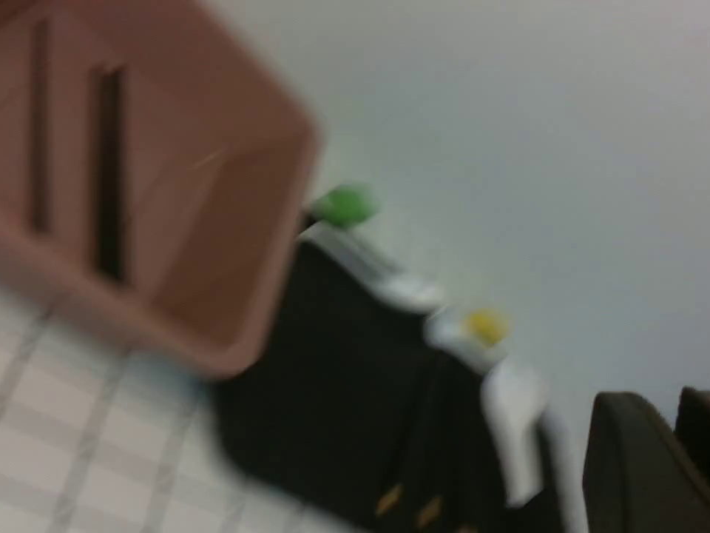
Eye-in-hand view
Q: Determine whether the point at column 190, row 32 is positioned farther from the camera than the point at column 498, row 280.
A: no
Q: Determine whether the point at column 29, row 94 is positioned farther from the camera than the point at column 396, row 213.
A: no
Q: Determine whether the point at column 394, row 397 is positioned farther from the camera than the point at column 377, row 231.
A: no
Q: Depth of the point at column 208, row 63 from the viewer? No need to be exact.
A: Maybe 512 mm.
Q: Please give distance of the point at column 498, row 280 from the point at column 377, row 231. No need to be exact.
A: Estimated: 180 mm.
